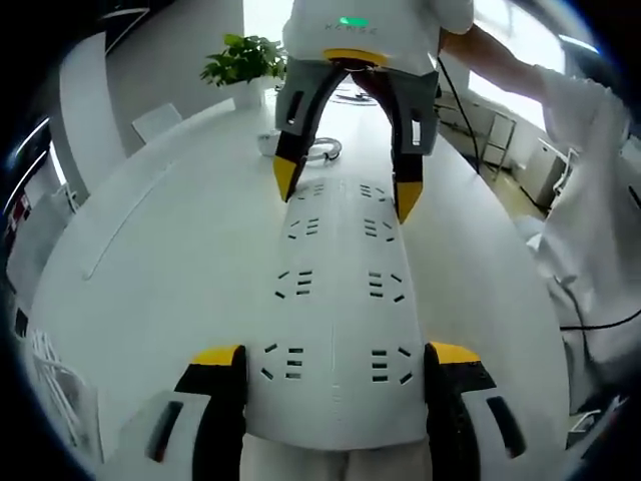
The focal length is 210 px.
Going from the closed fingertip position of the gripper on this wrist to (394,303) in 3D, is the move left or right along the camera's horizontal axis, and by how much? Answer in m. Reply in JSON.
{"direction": "right", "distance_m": 0.037}

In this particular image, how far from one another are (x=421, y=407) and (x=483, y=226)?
7.88 inches

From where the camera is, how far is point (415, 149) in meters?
0.132

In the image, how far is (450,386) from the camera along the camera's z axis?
0.062m

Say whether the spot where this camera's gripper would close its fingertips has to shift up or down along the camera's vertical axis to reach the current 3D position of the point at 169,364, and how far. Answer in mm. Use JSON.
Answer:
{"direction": "down", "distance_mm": 34}

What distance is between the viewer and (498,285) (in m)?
0.143

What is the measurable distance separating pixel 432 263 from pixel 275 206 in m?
0.161

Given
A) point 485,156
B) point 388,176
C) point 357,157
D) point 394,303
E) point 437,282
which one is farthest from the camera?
point 485,156

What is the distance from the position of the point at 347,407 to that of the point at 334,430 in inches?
0.48

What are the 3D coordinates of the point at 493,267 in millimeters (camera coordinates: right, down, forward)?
(153, 16, 156)

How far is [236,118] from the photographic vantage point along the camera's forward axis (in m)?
0.545

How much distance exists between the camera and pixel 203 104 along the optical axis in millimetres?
1551

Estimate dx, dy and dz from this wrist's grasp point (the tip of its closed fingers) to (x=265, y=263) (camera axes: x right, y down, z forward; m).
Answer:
(-0.050, -0.040, 0.042)

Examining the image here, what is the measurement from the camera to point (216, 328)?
0.129m

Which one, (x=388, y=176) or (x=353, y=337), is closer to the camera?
(x=353, y=337)

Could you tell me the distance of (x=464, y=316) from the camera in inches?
5.09

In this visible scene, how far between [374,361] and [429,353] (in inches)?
1.21

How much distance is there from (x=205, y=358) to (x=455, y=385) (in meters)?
0.114

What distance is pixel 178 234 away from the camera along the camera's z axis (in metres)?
0.193

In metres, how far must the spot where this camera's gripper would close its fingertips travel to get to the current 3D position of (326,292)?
0.032

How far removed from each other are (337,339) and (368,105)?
718 mm

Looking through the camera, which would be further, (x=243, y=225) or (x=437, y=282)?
(x=243, y=225)

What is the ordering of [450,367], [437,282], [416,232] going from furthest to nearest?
1. [416,232]
2. [437,282]
3. [450,367]

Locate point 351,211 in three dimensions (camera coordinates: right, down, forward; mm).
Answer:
(15, -28, 156)

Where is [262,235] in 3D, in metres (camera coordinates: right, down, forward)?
(-0.062, -0.013, 0.186)

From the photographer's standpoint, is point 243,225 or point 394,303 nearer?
point 394,303

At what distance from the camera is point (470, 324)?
125 mm
